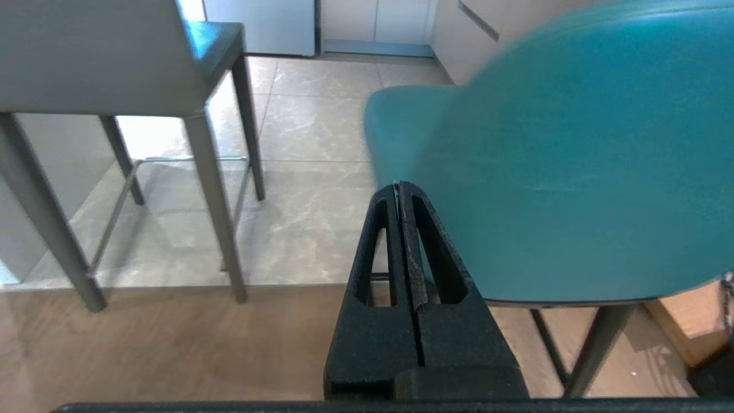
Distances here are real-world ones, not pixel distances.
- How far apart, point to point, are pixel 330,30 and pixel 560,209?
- around 237.2 centimetres
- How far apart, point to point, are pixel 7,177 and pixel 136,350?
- around 45.4 centimetres
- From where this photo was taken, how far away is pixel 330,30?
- around 232.8 centimetres
